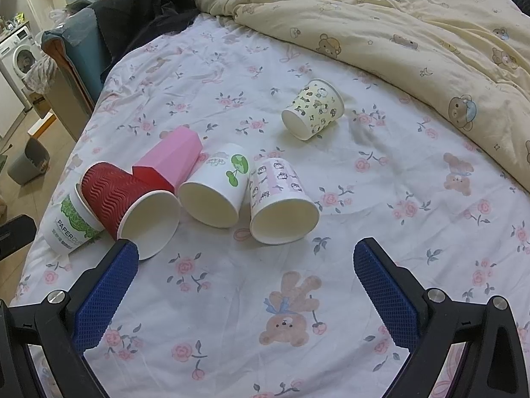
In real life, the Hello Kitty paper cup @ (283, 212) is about 9.0 cm long.
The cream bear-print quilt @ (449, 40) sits 37.9 cm from the camera.
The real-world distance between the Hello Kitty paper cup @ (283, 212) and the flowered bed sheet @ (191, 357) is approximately 16.9 cm.
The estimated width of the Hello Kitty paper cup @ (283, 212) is 5.8 cm.
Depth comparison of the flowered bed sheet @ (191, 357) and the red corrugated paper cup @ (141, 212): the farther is the red corrugated paper cup.
